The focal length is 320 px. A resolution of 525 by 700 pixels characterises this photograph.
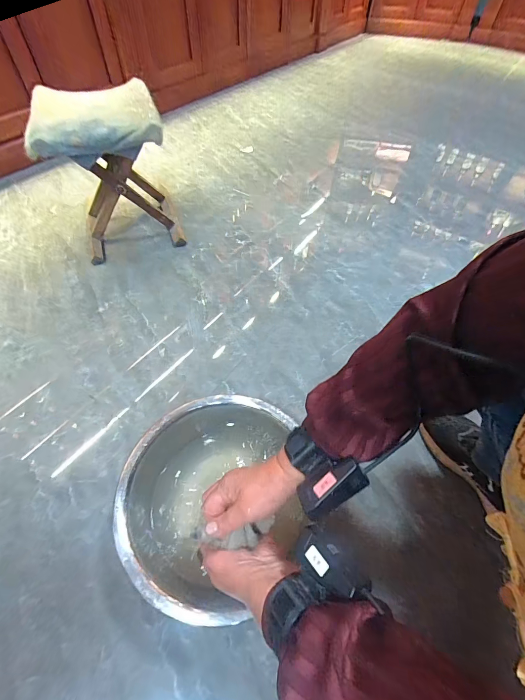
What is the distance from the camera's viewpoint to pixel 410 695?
0.20 metres

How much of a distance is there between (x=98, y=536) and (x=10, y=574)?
0.412 ft

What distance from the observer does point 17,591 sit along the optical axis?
465mm

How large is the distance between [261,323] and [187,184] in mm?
650

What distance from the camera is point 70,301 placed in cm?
78.4

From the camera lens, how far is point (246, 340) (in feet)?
2.42

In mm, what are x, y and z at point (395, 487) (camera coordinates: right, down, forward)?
(230, 239, 558)

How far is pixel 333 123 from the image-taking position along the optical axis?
151.4cm

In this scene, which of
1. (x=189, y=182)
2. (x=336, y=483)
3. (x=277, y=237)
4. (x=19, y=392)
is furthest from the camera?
(x=189, y=182)

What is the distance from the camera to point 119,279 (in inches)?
32.95

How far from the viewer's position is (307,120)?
1.44 m

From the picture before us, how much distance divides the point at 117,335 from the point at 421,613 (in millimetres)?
752

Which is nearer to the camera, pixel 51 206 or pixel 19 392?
pixel 19 392

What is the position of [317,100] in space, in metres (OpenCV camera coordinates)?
(0.264, -1.191, 1.535)

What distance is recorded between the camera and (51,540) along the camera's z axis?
50.5cm

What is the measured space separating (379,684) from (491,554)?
1.397 feet

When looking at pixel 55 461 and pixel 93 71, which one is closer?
pixel 55 461

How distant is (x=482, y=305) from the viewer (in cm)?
24.8

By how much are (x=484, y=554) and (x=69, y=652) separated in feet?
2.04

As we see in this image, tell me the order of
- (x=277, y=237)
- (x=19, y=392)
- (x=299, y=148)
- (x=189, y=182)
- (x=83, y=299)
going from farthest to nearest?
(x=299, y=148) > (x=189, y=182) > (x=277, y=237) > (x=83, y=299) > (x=19, y=392)

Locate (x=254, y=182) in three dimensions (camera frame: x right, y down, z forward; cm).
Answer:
(-2.9, -58.9, 113.3)

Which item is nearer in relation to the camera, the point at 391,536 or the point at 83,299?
the point at 391,536

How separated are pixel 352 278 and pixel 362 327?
0.17m
